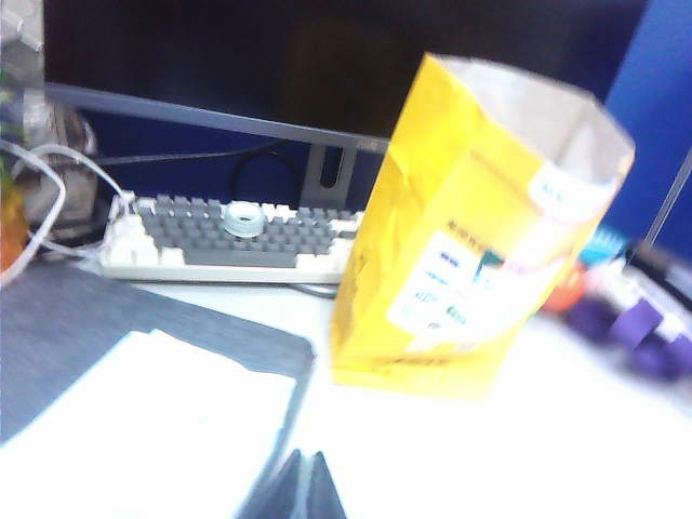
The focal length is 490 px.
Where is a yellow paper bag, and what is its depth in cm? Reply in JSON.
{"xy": [505, 167], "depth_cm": 28.4}
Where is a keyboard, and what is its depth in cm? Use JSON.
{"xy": [174, 238], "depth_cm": 52.0}
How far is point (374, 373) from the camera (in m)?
0.431
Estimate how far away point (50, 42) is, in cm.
40.7
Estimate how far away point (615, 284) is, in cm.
59.3
